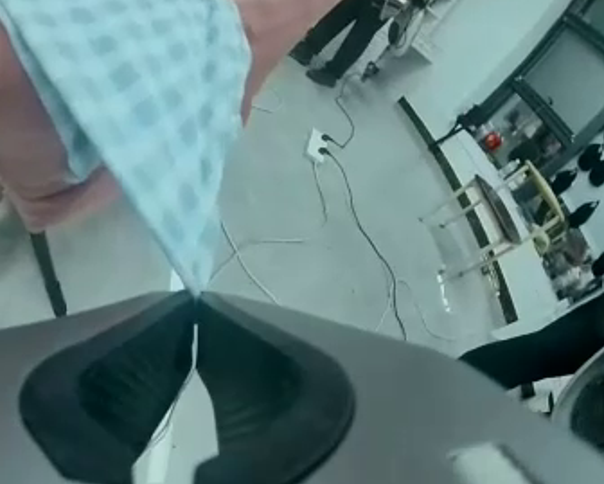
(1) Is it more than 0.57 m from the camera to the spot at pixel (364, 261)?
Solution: yes
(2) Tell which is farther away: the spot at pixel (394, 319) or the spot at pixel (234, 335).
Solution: Farther: the spot at pixel (394, 319)
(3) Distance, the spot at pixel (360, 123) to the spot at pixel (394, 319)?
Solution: Looks like 1.30 m.
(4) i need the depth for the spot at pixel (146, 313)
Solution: It's roughly 0.09 m from the lens.
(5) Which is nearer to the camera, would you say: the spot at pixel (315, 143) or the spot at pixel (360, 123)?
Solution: Should be the spot at pixel (315, 143).
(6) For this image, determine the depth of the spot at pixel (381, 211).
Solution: Looks like 1.47 m.
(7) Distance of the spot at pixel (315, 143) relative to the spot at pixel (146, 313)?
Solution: roughly 1.33 m
